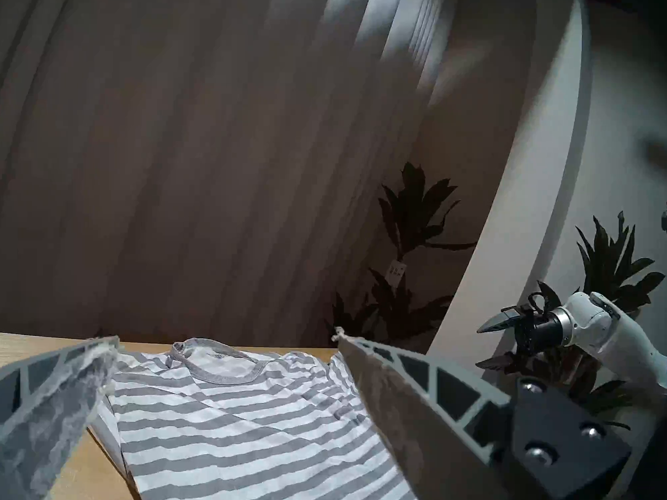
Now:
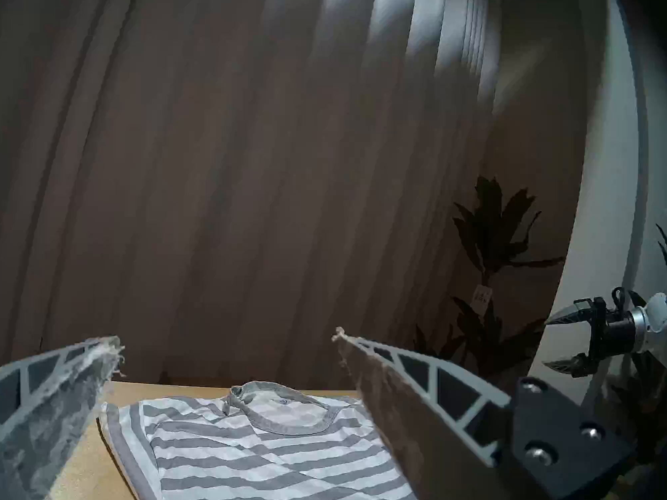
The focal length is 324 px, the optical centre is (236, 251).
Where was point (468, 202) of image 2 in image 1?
[394, 184]
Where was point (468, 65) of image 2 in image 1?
[414, 55]
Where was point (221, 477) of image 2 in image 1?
[168, 419]
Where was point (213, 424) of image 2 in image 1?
[158, 375]
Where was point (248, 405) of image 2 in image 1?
[188, 359]
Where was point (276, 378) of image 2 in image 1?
[211, 335]
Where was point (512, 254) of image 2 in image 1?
[428, 236]
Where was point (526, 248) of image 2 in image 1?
[441, 232]
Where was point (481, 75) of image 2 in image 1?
[424, 66]
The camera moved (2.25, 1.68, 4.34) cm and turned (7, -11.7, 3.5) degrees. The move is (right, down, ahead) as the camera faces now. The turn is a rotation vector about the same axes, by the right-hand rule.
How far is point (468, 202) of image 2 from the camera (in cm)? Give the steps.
Same point in image 1: (394, 184)
Lens distortion: too large to triangulate
Estimated depth ≈ 158.2 cm
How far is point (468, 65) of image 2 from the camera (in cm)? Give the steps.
Same point in image 1: (414, 55)
Lens distortion: too large to triangulate
Estimated depth ≈ 142.2 cm
